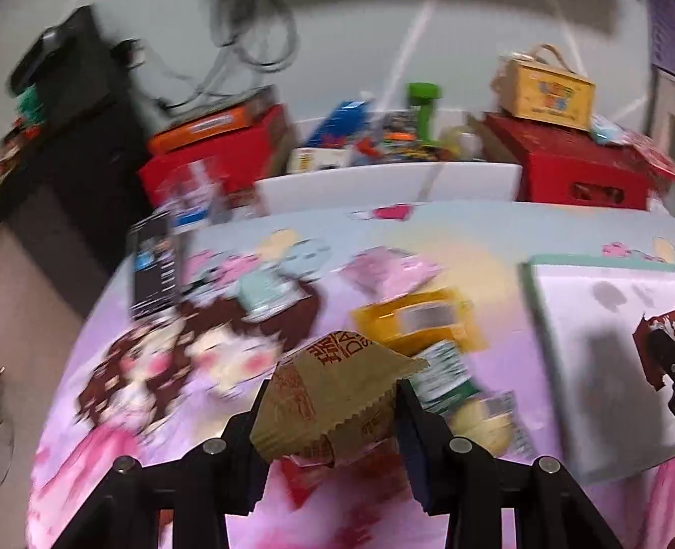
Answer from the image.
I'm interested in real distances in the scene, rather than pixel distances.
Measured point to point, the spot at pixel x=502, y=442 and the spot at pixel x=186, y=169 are 0.663 m apart.
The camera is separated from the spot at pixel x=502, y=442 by 0.170 m.
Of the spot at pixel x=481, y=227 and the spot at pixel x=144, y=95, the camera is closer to the spot at pixel x=481, y=227.
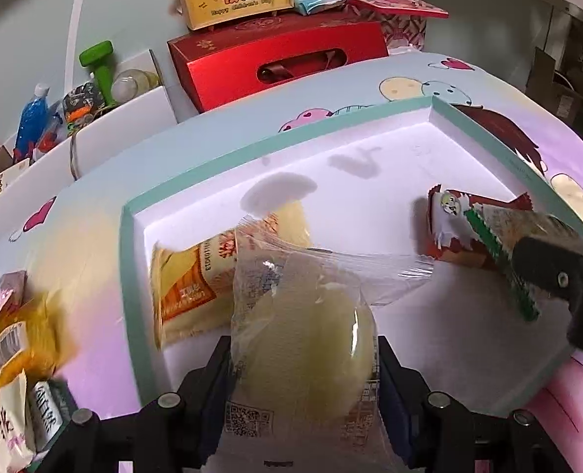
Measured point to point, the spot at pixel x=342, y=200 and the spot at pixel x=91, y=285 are 0.204 m apart.
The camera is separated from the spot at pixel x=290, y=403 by 0.095 m.
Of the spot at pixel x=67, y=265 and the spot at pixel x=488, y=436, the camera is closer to the spot at pixel x=488, y=436.
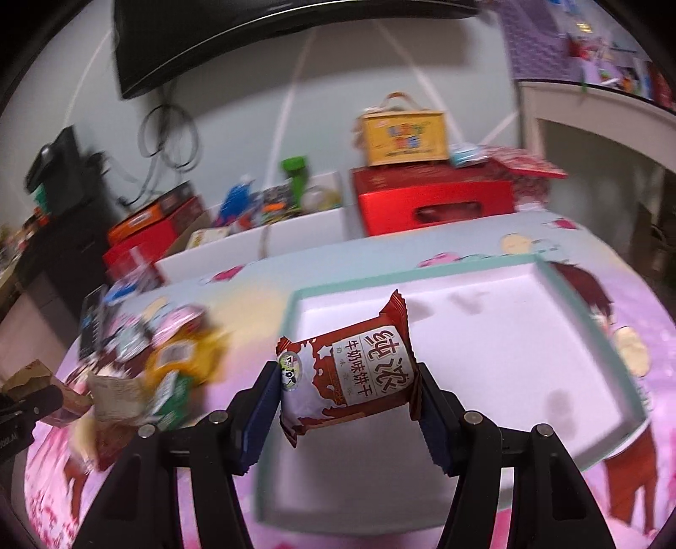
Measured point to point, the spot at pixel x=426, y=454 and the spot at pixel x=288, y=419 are 0.108 m apart.
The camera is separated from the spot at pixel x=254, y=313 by 0.311 m.
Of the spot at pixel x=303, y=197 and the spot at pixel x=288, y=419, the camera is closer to the spot at pixel x=288, y=419.
